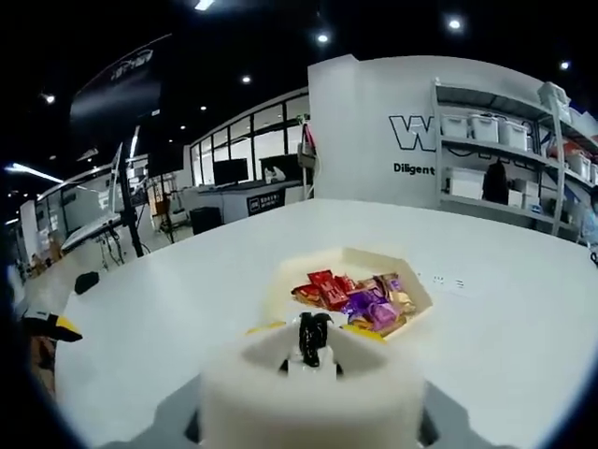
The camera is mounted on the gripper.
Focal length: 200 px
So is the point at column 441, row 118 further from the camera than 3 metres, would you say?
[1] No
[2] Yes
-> [1] No
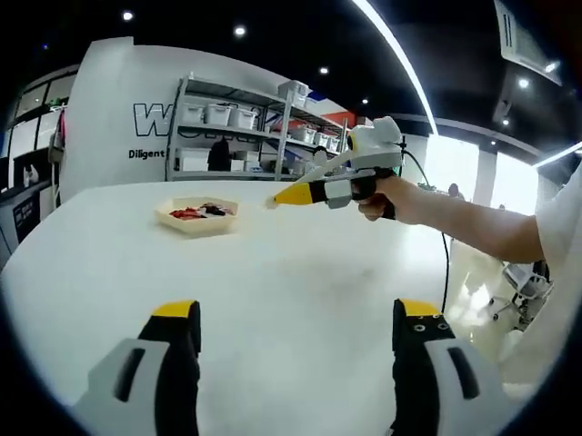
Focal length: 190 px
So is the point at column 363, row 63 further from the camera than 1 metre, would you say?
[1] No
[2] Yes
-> [2] Yes
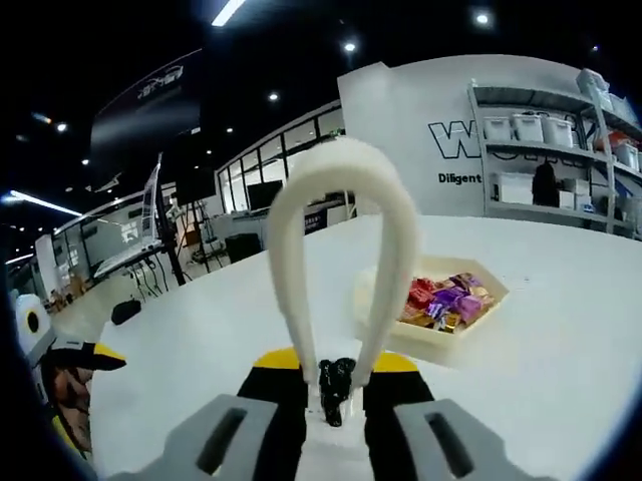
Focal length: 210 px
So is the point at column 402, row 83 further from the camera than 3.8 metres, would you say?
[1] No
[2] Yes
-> [1] No
